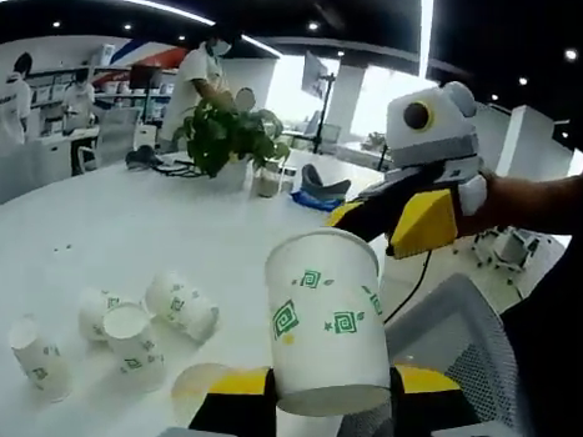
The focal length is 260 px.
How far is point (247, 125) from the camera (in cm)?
72.8
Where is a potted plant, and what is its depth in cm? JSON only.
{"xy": [225, 140], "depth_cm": 69.6}
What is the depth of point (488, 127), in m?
4.480
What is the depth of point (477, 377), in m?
0.198
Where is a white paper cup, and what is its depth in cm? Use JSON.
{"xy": [325, 321], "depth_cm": 10.2}
